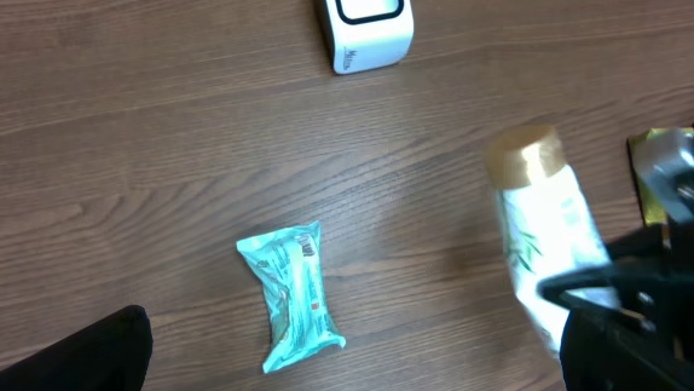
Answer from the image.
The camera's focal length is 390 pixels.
- estimated depth of the point at (272, 124) (centimeters): 43
- lens-to-point at (323, 15) distance (centimeters): 42
- 3D distance between the point at (645, 387) and the point at (13, 7) (centimeters): 59
- the point at (196, 375) camera depth (centimeters): 38
- the point at (645, 387) distance from lens (centimeters): 7
